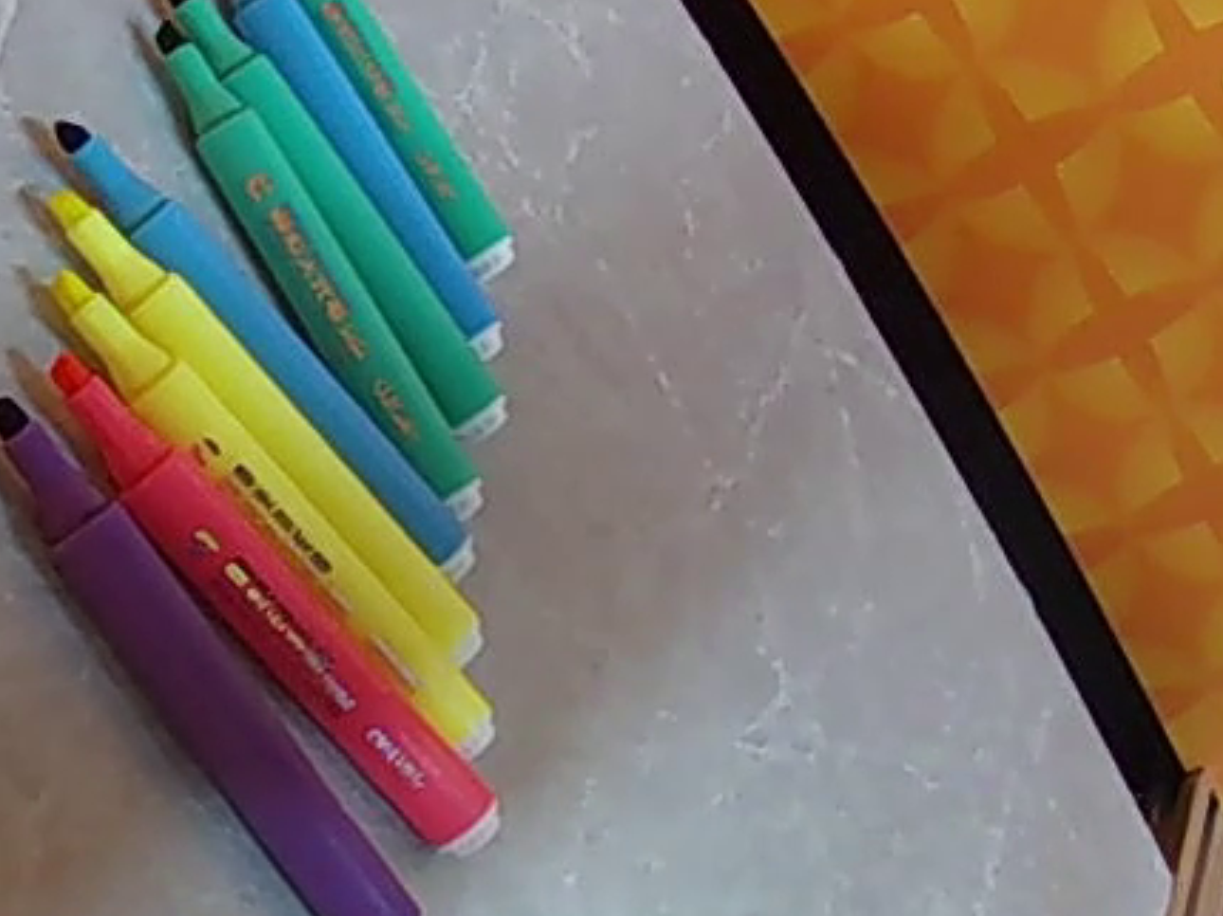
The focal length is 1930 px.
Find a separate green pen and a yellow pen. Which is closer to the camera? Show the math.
Separate green pen: pixel (271, 211), depth ~ 39.5 cm
Yellow pen: pixel (169, 393), depth ~ 34.9 cm
Compare the depths: 34.9 < 39.5
Closer to the camera: yellow pen
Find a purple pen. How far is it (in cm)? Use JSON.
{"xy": [106, 556], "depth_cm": 32.5}
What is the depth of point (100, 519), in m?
0.33
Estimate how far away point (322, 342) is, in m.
0.40
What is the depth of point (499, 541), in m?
0.43
